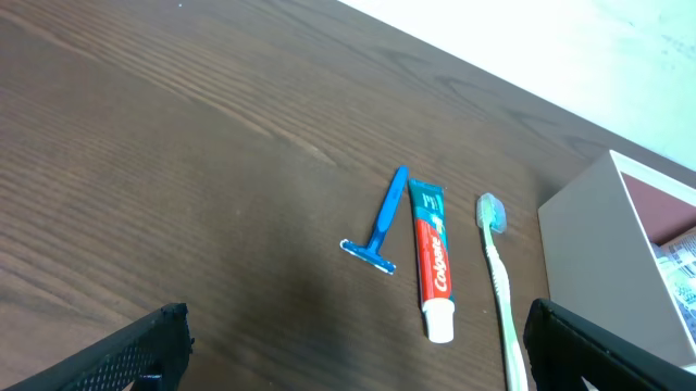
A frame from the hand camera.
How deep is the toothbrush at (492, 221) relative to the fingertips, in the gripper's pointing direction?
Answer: 21 cm
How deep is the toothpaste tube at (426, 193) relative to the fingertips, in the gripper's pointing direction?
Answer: 22 cm
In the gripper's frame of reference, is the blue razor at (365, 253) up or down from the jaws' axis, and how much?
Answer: down 8 cm
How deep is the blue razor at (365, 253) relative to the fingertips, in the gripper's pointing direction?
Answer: 15 cm
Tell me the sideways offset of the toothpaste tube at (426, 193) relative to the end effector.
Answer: right 7 cm
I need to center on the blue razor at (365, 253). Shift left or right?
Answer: right
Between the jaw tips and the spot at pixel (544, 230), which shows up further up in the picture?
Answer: the spot at pixel (544, 230)
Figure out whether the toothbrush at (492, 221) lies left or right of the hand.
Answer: right
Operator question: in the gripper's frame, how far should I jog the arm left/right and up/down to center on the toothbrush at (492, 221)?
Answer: right 13 cm / down 9 cm
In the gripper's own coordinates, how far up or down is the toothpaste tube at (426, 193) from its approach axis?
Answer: down 7 cm
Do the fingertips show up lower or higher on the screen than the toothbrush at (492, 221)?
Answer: lower
